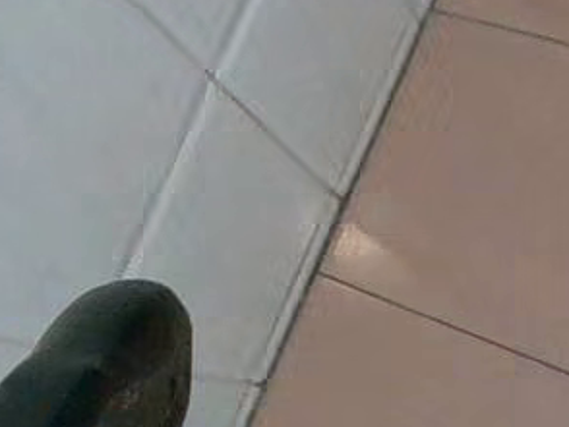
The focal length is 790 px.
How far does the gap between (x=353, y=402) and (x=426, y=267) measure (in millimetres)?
147

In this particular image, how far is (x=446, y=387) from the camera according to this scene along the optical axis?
0.707 metres

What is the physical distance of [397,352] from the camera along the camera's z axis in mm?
735

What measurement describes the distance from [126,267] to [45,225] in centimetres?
8.4

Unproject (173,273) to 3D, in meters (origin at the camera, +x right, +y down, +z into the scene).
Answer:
(-0.078, 0.044, 0.582)

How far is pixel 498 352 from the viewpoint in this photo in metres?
0.695

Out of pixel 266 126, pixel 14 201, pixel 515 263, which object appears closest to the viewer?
pixel 14 201

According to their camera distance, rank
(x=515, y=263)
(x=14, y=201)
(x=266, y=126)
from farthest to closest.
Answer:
1. (x=515, y=263)
2. (x=266, y=126)
3. (x=14, y=201)

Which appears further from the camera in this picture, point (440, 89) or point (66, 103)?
point (440, 89)

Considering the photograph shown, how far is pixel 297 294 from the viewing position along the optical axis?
2.526 feet

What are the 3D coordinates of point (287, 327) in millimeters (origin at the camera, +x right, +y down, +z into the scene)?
(4, 112, 773)

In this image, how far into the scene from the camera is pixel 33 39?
0.418 m

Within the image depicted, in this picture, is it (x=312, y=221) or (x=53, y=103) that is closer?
(x=53, y=103)

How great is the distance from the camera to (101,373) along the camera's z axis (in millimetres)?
77

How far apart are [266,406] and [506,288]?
10.27 inches

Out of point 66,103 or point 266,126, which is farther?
point 266,126

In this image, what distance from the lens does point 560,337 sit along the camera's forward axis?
2.214 feet

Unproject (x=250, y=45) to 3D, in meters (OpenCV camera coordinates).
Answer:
(-0.022, -0.116, 0.569)

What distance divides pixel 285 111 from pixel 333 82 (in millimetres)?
76

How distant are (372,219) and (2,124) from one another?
430 millimetres

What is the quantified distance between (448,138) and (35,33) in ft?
1.488

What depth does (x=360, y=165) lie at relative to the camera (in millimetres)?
792

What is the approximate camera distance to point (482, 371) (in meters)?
0.696
